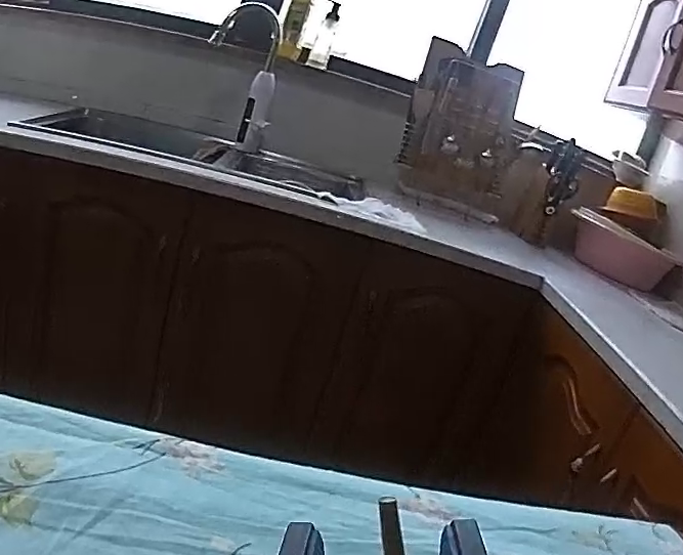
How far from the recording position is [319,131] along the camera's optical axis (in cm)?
172.6

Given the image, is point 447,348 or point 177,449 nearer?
point 177,449

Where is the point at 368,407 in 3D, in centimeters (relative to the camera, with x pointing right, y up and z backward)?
(5.7, -27.9, -133.9)

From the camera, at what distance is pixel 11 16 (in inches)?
61.80

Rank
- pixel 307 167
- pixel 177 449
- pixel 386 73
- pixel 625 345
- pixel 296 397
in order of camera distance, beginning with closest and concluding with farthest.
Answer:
pixel 177 449
pixel 625 345
pixel 296 397
pixel 307 167
pixel 386 73

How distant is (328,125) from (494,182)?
481 mm

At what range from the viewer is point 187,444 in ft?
1.489

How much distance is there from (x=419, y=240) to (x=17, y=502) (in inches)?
38.38

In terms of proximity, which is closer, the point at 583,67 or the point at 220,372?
the point at 220,372

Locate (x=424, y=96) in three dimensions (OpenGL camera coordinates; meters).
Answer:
(0.197, 0.449, -1.501)

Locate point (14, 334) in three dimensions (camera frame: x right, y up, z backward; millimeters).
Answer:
(-708, -99, -1232)

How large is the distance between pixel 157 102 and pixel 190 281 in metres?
0.708

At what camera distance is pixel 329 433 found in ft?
4.448

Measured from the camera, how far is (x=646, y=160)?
1.943 meters

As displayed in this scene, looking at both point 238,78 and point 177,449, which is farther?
point 238,78

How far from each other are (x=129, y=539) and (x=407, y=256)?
3.102 feet

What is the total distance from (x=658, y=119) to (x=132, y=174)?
5.485 feet

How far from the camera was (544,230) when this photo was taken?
63.55 inches

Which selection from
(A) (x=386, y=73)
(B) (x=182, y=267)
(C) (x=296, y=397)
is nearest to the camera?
(B) (x=182, y=267)

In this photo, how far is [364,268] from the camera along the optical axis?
4.061 feet

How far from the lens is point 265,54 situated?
163.5 cm

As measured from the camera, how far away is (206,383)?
1.300m

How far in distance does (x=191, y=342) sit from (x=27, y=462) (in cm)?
90.0
